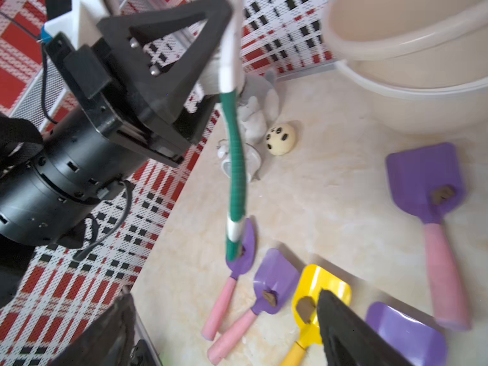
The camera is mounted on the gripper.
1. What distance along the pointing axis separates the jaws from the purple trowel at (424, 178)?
That'd be 196 mm.
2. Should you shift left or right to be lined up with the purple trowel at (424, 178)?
Right, I think.
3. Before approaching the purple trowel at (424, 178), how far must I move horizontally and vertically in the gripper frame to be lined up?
It's 262 mm right and 27 mm down.
